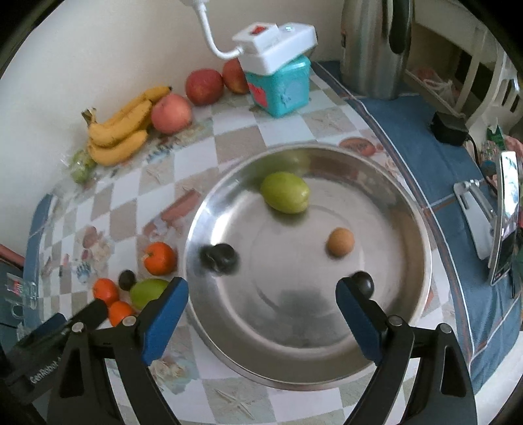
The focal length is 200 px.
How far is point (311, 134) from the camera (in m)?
0.25
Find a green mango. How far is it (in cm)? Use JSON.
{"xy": [147, 289], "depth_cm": 17.5}
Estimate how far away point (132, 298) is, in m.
0.18
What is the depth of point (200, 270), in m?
0.19
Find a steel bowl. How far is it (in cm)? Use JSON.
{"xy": [269, 317], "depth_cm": 17.5}
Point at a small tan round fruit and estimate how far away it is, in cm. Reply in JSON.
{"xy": [340, 244], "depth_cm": 16.9}
